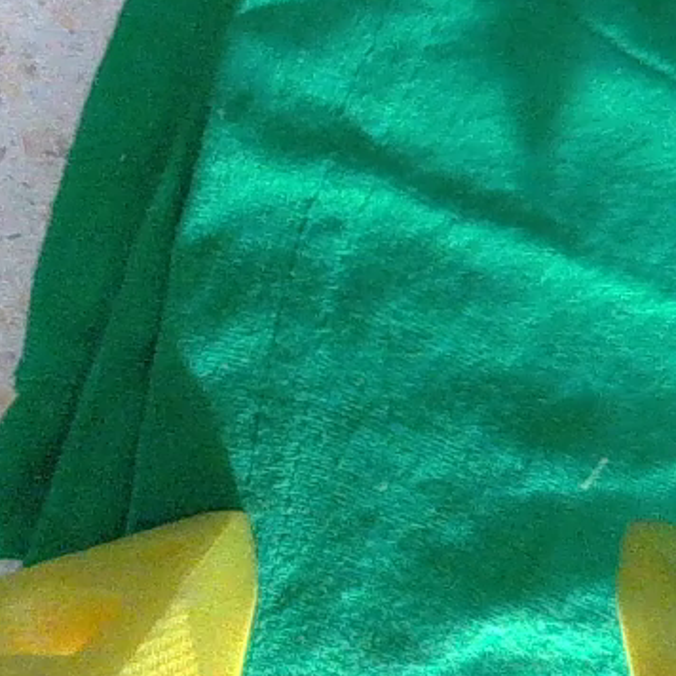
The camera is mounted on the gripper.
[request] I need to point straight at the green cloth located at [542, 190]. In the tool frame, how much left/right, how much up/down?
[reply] 0.5 in right, 1.6 in up.
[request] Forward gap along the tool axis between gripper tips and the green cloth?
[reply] Around 0.9 in.
